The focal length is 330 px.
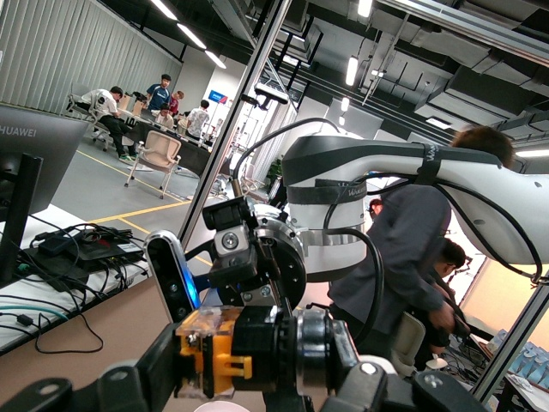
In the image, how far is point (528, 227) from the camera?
396 millimetres

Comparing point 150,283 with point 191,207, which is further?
point 191,207

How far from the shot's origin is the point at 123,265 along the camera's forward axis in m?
1.110

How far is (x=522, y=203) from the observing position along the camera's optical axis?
0.395 metres

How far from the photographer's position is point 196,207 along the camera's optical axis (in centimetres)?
118.3

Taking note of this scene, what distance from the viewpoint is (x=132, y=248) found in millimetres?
1213

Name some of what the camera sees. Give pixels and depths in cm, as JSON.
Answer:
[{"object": "switch", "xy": [214, 352], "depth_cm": 13.0}]

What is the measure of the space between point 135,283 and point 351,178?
36.87 inches

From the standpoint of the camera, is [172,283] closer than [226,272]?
Yes

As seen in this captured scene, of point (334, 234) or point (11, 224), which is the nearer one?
point (334, 234)

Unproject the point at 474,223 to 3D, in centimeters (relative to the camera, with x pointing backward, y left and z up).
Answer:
(-42.9, -25.7, -1.8)

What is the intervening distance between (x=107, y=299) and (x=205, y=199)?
1.446 feet

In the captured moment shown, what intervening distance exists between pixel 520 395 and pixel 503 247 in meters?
1.852

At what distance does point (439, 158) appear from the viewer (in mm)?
394

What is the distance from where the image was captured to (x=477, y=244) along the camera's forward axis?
1.483ft

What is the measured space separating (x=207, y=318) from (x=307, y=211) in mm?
263

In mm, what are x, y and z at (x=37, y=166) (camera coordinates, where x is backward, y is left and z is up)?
(-787, 574, 102)

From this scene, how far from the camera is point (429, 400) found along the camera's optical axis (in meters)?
0.095
